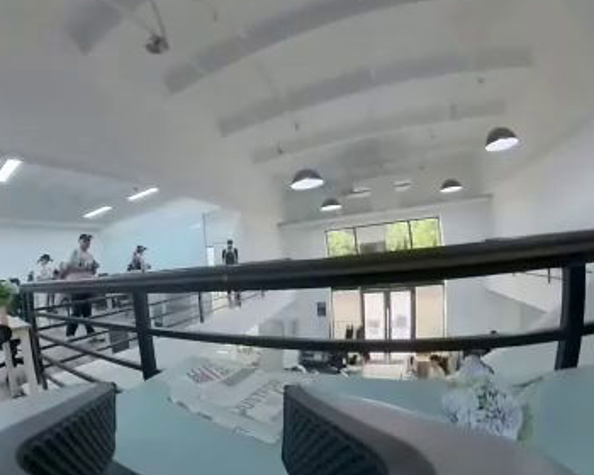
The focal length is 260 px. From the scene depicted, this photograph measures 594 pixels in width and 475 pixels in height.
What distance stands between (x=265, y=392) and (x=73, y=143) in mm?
2969

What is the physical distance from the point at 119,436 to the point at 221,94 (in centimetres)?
429.2

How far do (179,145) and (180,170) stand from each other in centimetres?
40.9

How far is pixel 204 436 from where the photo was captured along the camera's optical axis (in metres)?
0.315

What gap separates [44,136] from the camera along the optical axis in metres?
1.601

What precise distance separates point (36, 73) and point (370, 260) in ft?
10.539

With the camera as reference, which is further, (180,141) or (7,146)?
(180,141)

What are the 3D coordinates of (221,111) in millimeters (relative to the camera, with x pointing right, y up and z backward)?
(-1143, 2159, -4012)

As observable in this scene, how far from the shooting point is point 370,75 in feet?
12.600

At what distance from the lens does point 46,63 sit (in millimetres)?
1522

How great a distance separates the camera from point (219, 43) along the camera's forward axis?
2700mm

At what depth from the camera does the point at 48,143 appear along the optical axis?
5.369 feet

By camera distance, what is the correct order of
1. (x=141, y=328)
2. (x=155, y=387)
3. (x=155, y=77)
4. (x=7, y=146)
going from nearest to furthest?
(x=155, y=387) < (x=141, y=328) < (x=7, y=146) < (x=155, y=77)

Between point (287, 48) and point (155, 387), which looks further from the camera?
point (287, 48)

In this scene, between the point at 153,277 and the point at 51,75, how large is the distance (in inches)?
108.17

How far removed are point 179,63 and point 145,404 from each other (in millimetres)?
3724

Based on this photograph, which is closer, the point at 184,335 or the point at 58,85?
the point at 184,335

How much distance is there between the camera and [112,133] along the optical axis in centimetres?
241.5

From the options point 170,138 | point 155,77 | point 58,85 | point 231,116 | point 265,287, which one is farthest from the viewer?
point 231,116

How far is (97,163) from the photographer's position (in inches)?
87.11

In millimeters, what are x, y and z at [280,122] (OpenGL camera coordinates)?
(-208, 2073, -4599)

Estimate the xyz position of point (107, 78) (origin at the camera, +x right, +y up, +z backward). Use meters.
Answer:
(-2.077, 2.032, -2.274)

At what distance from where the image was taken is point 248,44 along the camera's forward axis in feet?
9.378
